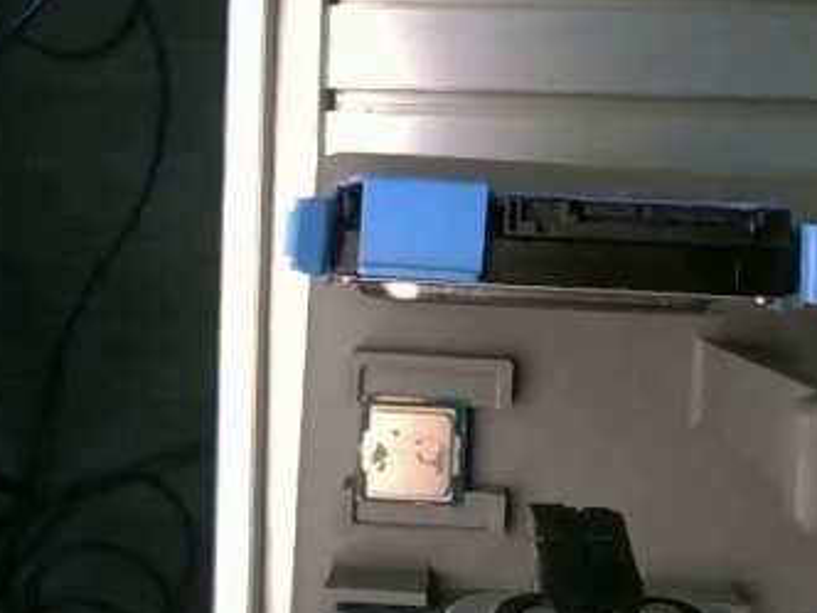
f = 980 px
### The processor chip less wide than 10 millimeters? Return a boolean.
false

